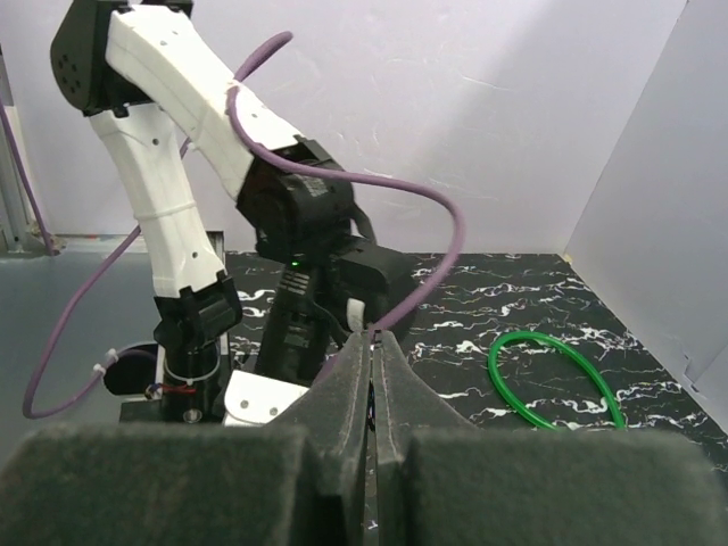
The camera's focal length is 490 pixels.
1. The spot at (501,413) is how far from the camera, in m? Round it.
It's roughly 0.67 meters from the lens.
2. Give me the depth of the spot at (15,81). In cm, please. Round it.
That's 67 centimeters.
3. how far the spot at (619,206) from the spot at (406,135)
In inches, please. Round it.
I'd say 18 inches.
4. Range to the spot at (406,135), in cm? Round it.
85 centimeters.
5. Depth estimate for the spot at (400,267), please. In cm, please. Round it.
Roughly 37 centimeters from the viewpoint.
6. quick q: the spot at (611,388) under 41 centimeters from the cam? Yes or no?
No.
